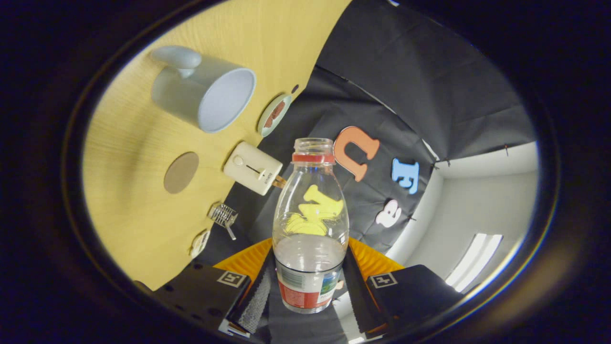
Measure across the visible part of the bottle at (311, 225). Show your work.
True size ≈ 5.4 cm
Opposite edges: (273, 225), (348, 225)
Size in the image = 348 - 273 = 75 px
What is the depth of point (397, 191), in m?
1.086
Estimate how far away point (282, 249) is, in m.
0.101
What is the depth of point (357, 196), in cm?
98.5
